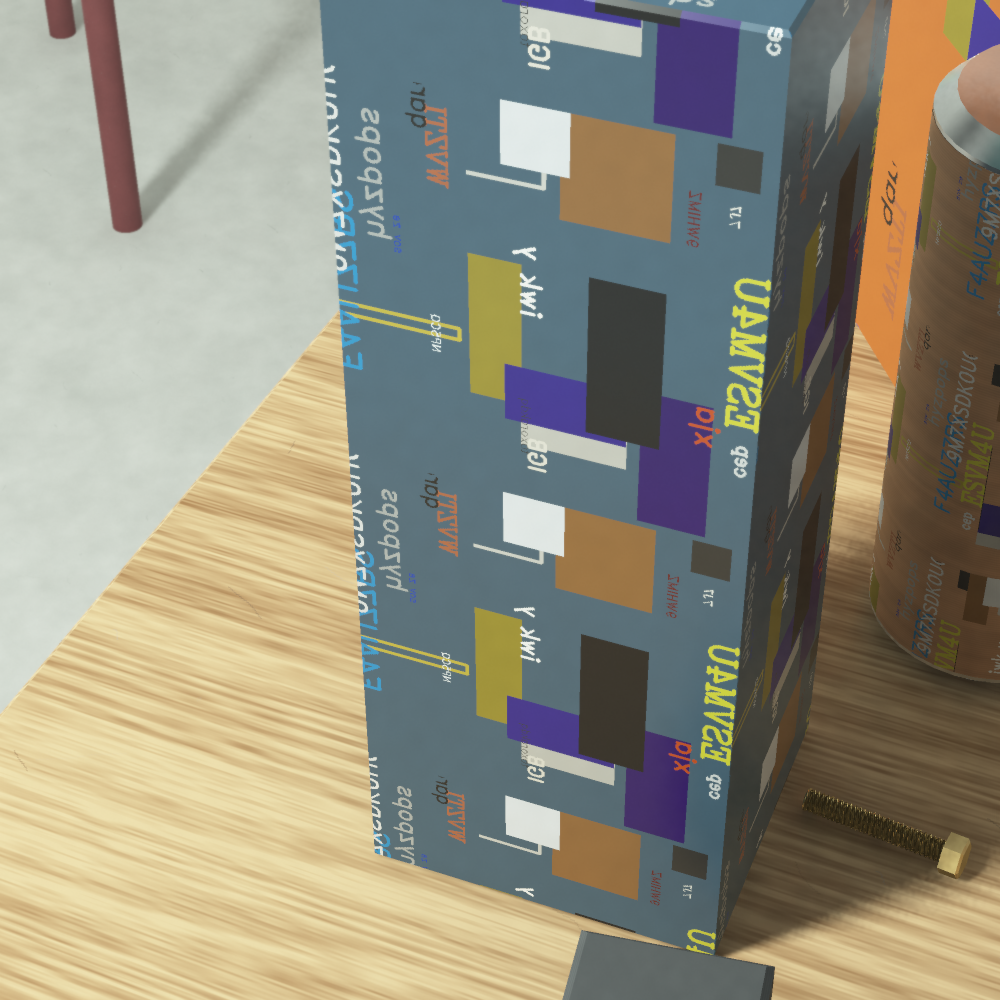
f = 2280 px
Q: Could you tell me how far apart the point at (861, 632) and the bolt @ (893, 832) really are (metres)? Leave out the unit.
A: 0.064
Q: Less than 0.8 meters between the lens and the bolt @ (893, 832)?
A: Yes.
Q: The point at (816, 591) farther than the point at (743, 499) by (metres)? Leave out the unit.
A: 0.087
Q: What's the distance to the point at (72, 123) from the camera position (metres)? Leave out the unit.
A: 2.259
Q: Between the point at (113, 975) and the point at (816, 591), how far is it (metres)? Leave out the unit.
A: 0.157
Q: Work out how far the point at (113, 975) is from the camera's viewpoint. (in metres) Leave out the unit.
A: 0.442
Q: Farther one, the point at (711, 664) or the point at (861, 632)?
A: point at (861, 632)
Q: From the camera, how far is the point at (541, 840) (metres)? Leave out the unit.
A: 0.441
